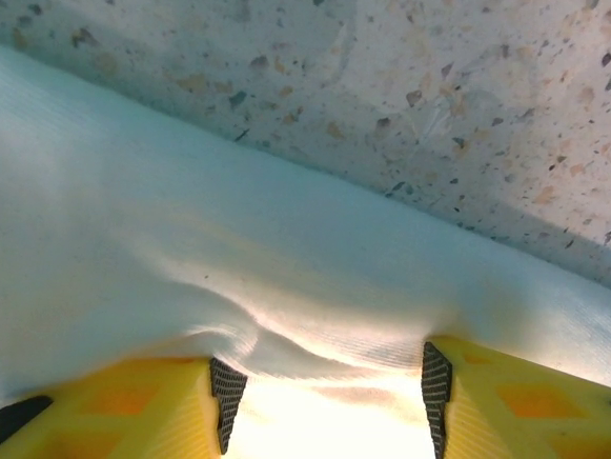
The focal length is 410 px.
Compute the distance between the fingertips and the white cloth at (249, 259). Report lengths in cm.
Answer:
About 3.1 cm.
